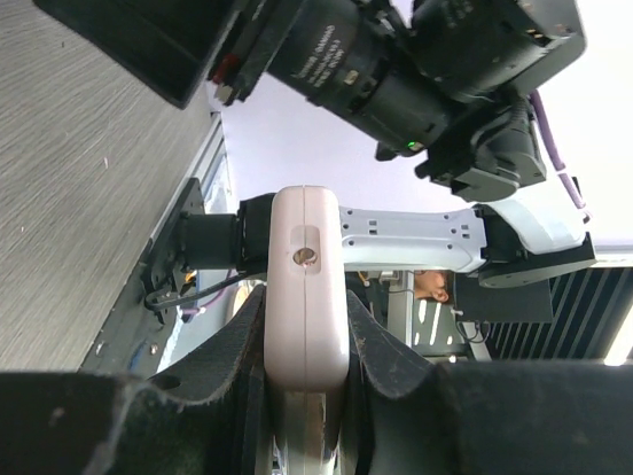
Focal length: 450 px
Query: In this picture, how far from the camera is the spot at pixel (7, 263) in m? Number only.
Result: 0.229
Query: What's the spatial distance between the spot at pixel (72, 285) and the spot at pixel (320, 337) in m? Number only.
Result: 0.261
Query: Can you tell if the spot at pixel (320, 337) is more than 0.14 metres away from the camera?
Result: no
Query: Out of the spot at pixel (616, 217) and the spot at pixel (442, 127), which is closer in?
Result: spot at pixel (442, 127)
